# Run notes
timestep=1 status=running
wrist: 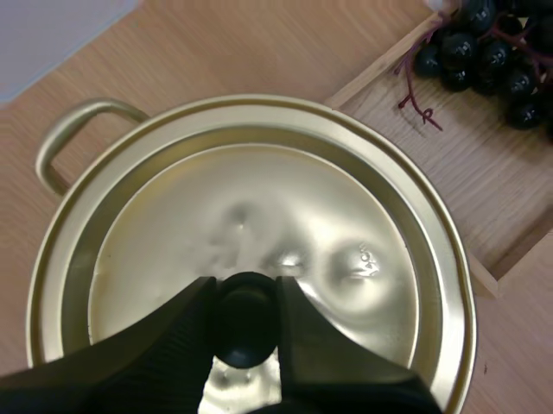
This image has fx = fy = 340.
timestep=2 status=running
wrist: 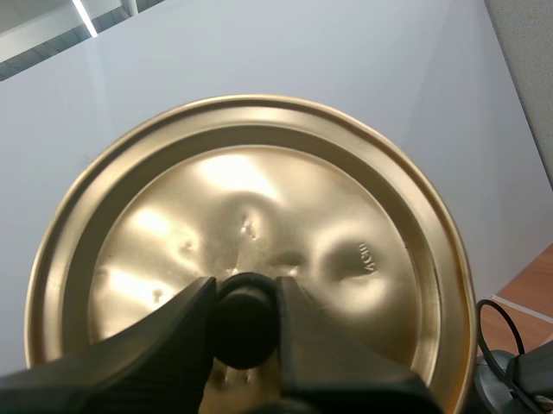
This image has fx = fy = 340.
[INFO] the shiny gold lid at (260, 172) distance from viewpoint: 14.9 cm
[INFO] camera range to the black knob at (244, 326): 11.0 cm
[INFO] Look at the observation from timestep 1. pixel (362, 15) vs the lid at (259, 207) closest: the lid at (259, 207)
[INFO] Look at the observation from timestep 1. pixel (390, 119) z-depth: 22.6 cm
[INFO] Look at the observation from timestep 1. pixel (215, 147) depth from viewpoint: 15.0 cm
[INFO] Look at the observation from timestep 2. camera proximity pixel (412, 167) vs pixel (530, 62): pixel (412, 167)
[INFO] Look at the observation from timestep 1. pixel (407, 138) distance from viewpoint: 22.5 cm
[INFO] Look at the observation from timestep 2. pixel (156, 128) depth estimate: 14.6 cm
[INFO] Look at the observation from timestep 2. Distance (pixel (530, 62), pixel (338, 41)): 39.7 cm
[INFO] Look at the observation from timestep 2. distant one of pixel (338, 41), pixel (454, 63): pixel (454, 63)
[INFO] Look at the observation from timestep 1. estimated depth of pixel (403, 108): 22.7 cm
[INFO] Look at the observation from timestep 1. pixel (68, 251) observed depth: 13.7 cm
